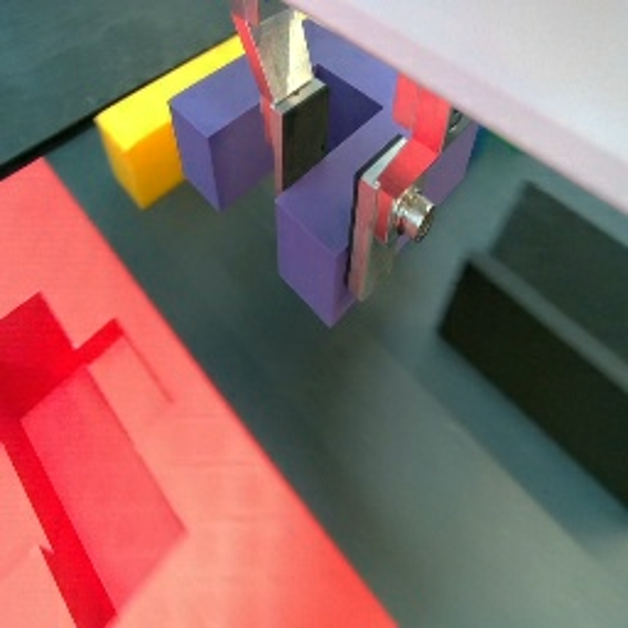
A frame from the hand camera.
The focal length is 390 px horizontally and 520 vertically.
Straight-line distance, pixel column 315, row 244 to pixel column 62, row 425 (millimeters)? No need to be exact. 141
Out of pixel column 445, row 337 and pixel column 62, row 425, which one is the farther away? pixel column 445, row 337
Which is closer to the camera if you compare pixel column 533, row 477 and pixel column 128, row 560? pixel column 128, row 560
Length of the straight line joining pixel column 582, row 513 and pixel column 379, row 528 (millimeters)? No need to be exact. 98
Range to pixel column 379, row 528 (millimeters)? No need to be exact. 175
